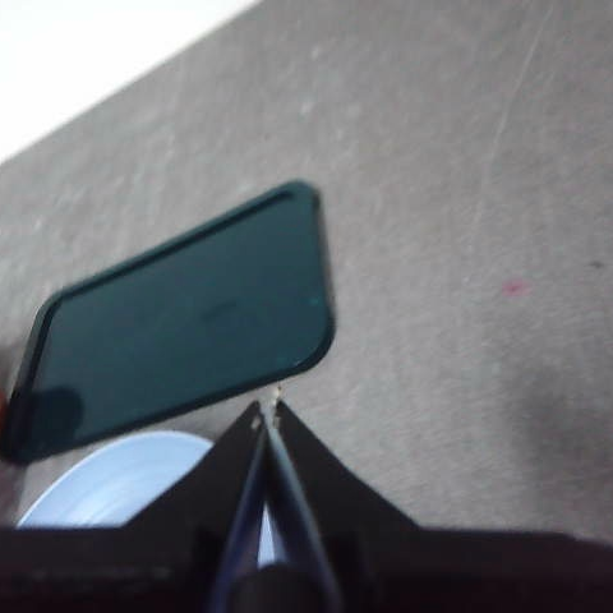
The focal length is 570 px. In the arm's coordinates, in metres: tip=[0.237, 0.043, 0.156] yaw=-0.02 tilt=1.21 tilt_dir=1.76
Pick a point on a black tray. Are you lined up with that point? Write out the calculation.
Black tray: at (179, 321)
Where the gripper would land if lowered straight down: below the picture
Offset right in the picture ~ -0.141 m
Offset up in the picture ~ 0.205 m
Picture right, in the arm's axes = (cos(yaw), sin(yaw)) = (cos(-0.02), sin(-0.02)) = (1.000, -0.020)
Picture up, in the arm's axes = (-sin(yaw), cos(yaw)) = (0.020, 1.000)
Move = offset right * picture right + offset up * picture up = -0.141 * (1.000, -0.020) + 0.205 * (0.020, 1.000) = (-0.137, 0.208) m
New position = tip + move = (0.237, 0.043) + (-0.137, 0.208) = (0.100, 0.251) m
Length of the move = sqrt((-0.137)**2 + 0.208**2) = 0.249 m
Lined up (within 0.02 m)? 0.249 >= 0.02, so no
